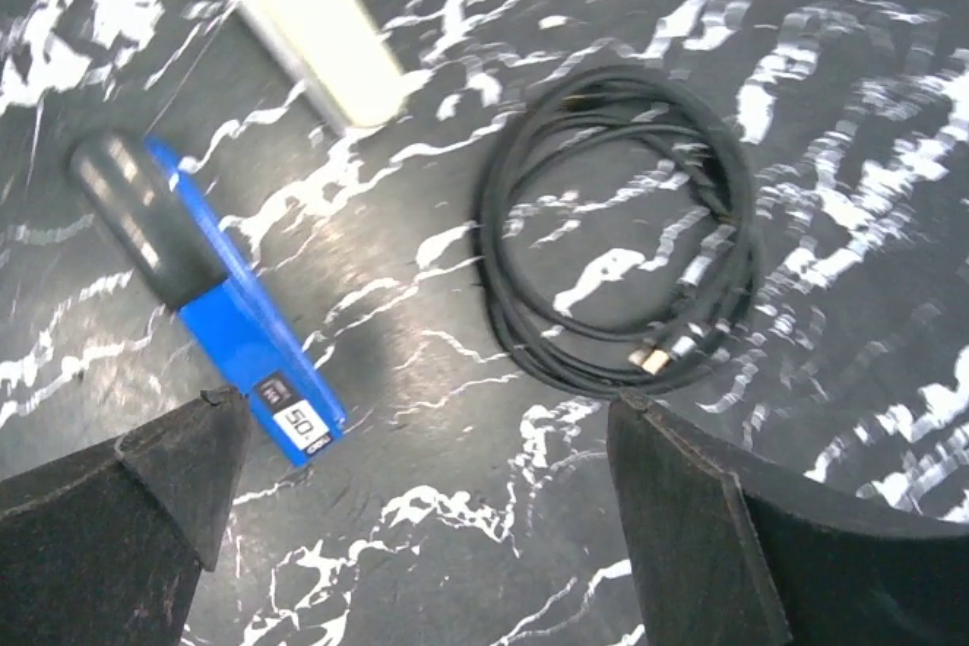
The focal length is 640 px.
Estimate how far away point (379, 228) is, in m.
0.293
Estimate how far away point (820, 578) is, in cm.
6.3
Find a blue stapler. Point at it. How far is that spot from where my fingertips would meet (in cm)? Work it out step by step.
Where the fingertips would meet: at (423, 400), depth ≈ 14.9 cm
Blue stapler: at (143, 195), depth ≈ 22.5 cm
Ahead = object depth − fingertip depth = 22.5 − 14.9 = 7.6 cm
Right of the fingertips ≈ -10.4 cm
Down from the fingertips ≈ -6.4 cm
Straight-line distance = √(ahead² + right² + down²) = √(7.6² + (-10.4)² + (-6.4)²) = 14.4 cm
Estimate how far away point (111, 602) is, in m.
0.090
